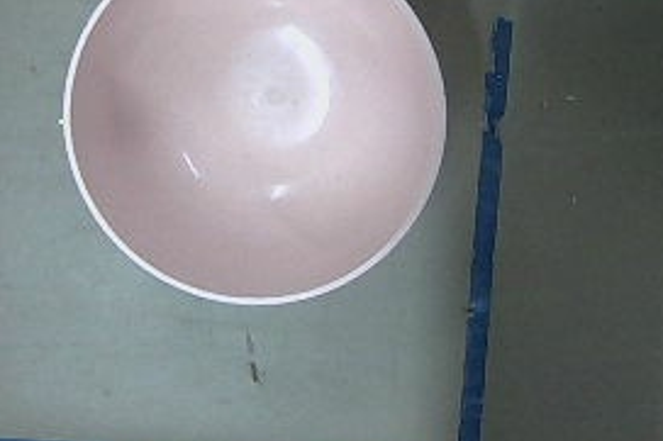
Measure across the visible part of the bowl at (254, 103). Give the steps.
Physical size ≈ 15.0 cm
Opposite edges: (64, 115), (444, 115)
Size in pixels = 444 - 64 = 380 px
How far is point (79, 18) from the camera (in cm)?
50.3
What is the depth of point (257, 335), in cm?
52.1
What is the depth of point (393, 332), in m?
0.521
